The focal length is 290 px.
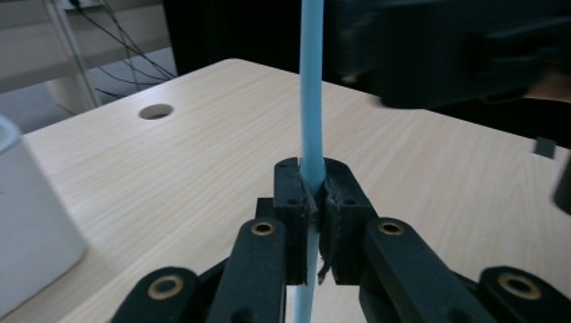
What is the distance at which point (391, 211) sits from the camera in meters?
0.28

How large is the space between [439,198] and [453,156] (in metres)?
0.09

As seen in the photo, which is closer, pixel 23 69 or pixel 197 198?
pixel 197 198

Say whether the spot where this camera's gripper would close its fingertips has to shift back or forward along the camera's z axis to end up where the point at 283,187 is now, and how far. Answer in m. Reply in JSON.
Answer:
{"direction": "back", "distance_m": 0.026}

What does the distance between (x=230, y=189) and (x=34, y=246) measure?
0.16 metres

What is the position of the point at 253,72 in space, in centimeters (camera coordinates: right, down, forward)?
(-6.2, -17.4, 56.6)

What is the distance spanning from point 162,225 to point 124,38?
154.7cm

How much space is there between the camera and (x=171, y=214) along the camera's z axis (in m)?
0.27

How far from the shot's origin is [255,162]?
0.34 m

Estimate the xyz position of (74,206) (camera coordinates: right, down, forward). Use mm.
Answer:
(-200, 43, 276)

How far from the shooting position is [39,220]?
0.19 metres

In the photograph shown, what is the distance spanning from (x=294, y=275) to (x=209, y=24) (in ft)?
4.57

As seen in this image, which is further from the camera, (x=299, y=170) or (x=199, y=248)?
(x=199, y=248)

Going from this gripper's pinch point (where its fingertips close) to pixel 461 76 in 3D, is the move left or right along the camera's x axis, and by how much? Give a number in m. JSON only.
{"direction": "right", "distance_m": 0.033}

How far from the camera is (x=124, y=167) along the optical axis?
325 millimetres

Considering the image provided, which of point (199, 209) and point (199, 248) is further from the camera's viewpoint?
point (199, 209)

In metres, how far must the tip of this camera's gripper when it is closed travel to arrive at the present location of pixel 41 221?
0.19

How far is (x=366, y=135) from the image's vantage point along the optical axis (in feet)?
1.27

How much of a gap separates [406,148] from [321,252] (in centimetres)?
30.9

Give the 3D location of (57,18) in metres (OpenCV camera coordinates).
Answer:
(-0.963, -0.605, 1.223)

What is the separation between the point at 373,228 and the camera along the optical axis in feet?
0.23

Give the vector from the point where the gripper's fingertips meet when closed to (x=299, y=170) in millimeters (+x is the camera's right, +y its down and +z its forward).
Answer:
(-5, -5, -15)

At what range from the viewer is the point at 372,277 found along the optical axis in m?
0.07

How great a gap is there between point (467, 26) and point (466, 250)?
9.39 inches

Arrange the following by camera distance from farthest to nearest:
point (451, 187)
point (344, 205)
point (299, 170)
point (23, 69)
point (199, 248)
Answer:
point (23, 69), point (451, 187), point (199, 248), point (299, 170), point (344, 205)

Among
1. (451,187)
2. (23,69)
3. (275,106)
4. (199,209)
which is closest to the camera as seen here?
(199,209)

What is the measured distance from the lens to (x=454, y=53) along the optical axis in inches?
2.64
